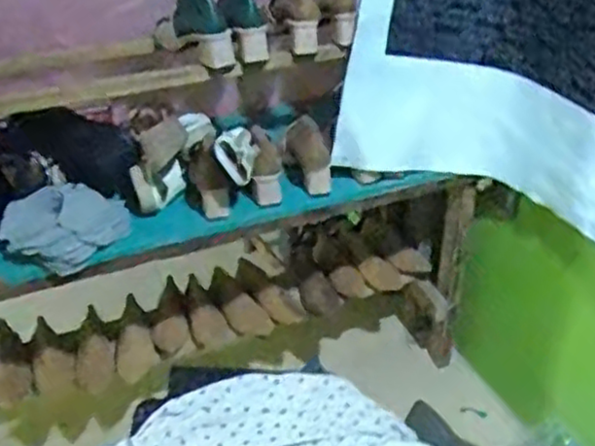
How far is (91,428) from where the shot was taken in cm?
172.9

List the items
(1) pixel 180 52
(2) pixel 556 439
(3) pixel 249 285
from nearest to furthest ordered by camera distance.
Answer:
(1) pixel 180 52, (2) pixel 556 439, (3) pixel 249 285

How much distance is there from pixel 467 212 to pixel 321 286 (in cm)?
40.1

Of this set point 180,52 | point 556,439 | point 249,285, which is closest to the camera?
point 180,52

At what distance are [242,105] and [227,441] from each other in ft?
2.39

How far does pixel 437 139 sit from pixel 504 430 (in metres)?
0.72

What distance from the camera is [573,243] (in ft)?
4.85

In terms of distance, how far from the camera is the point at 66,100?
1287mm

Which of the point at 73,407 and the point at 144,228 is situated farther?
the point at 73,407

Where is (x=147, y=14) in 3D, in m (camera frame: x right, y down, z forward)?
(-0.302, -0.422, 1.476)

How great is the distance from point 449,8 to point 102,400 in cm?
113.6

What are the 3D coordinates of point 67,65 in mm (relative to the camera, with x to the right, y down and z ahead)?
(-417, -287, 1344)

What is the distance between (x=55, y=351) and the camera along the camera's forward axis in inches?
62.16

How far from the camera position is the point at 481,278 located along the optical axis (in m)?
1.67

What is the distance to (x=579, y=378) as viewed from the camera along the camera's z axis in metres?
1.53

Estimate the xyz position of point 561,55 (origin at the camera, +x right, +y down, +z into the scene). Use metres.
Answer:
(0.456, -0.289, 1.223)

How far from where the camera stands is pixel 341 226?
6.510ft

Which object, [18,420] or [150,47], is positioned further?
[18,420]

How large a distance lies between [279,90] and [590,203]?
62.4 cm

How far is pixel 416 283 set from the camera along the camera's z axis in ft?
5.95

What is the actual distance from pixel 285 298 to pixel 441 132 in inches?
20.91

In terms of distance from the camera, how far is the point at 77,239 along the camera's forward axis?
4.031 ft

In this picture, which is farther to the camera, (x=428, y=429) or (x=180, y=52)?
(x=428, y=429)
